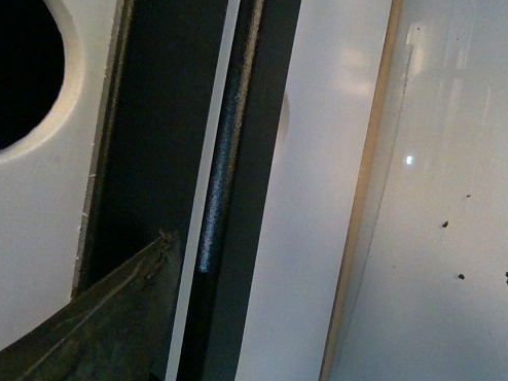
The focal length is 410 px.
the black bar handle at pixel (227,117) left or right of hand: left
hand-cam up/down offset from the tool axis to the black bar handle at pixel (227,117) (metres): 0.036 up
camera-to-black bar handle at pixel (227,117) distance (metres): 0.083
